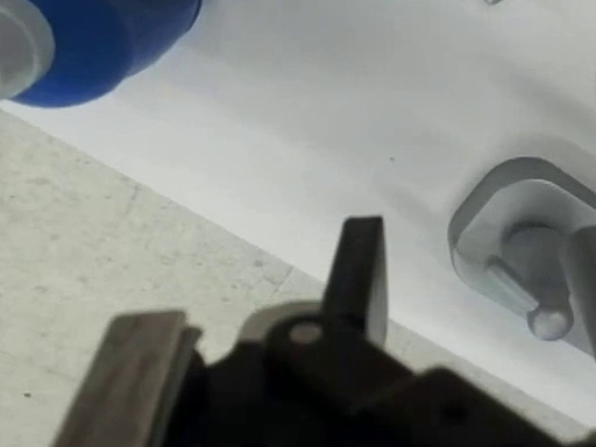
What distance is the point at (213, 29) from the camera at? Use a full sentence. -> The estimated depth of the point at (213, 29) from the camera is 13.3 inches.
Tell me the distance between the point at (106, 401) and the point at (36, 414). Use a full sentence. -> The 3D distance between the point at (106, 401) and the point at (36, 414) comes to 43.9 inches.
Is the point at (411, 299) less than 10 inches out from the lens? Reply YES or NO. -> NO.
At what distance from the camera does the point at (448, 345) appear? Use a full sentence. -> In camera coordinates, the point at (448, 345) has a depth of 15.6 inches.
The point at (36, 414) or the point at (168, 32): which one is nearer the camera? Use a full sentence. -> From the camera's viewpoint, the closer of the point at (36, 414) and the point at (168, 32) is the point at (168, 32).
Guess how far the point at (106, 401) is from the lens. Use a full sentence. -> From where the picture was taken, the point at (106, 401) is about 4.3 inches away.
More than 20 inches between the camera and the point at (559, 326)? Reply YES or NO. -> NO.
